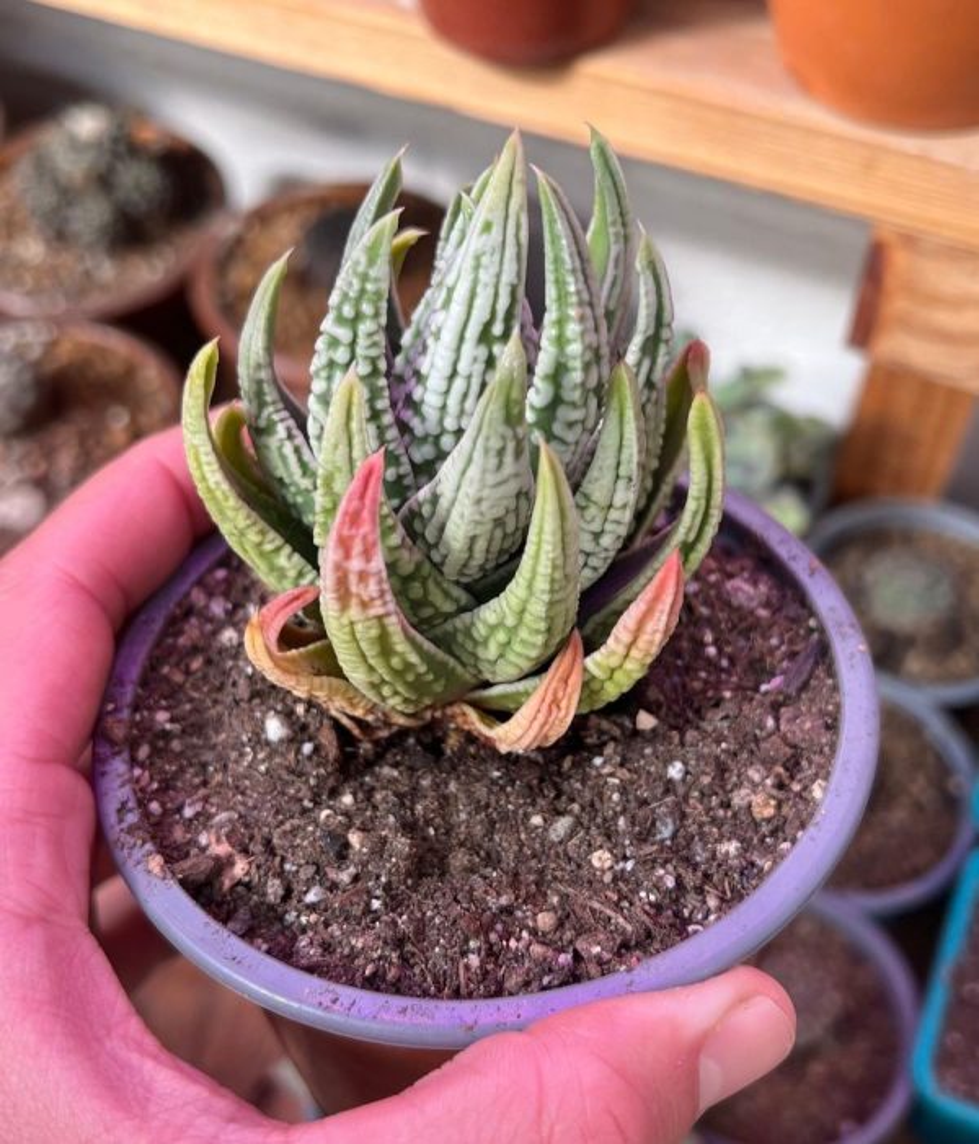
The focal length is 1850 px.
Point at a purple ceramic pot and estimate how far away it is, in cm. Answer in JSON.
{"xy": [454, 1024], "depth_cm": 22.2}
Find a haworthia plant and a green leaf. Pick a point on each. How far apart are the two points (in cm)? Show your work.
Haworthia plant: at (472, 470), depth: about 21.9 cm
Green leaf: at (467, 317), depth: about 22.2 cm
Gap in the image plane: about 1.9 cm
Depth gap = 22.2 - 21.9 = 0.3 cm
Total distance = sqrt(gap in the image plane^2 + depth gap^2) = sqrt(1.9^2 + 0.3^2) = 1.9 cm
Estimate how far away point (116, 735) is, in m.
0.256
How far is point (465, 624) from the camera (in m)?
0.235
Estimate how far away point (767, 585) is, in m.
0.273
